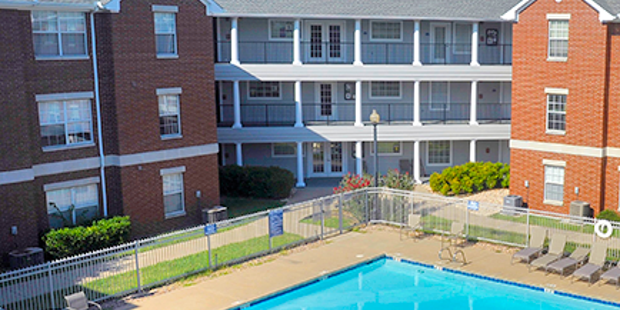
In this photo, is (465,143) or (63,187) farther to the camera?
(465,143)

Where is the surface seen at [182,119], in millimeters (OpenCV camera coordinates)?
(-4838, -1356, 29278)

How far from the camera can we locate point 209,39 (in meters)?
30.0

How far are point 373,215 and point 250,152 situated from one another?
12.1 m

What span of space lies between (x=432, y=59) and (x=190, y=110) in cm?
1541

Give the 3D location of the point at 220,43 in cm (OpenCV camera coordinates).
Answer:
(-437, -554, 3795)

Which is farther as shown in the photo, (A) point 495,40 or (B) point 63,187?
(A) point 495,40

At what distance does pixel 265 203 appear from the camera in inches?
1330

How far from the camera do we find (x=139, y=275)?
21948mm

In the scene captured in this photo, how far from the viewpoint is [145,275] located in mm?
23101

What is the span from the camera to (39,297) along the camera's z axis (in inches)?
798

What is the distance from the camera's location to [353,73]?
1477 inches

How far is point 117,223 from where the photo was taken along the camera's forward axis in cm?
2616

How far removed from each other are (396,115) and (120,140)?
1710cm

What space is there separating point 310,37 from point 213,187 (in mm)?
11887

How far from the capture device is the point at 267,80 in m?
37.2

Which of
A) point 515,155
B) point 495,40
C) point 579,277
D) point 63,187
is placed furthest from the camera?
point 495,40

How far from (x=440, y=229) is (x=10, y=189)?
14.8 metres

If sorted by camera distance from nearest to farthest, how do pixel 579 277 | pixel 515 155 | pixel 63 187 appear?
pixel 579 277 → pixel 63 187 → pixel 515 155

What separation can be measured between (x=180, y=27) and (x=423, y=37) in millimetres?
15665

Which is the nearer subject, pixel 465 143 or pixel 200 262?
pixel 200 262

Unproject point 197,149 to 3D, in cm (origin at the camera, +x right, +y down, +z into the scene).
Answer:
(-435, -21, 2993)

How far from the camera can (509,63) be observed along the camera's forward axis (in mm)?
39869
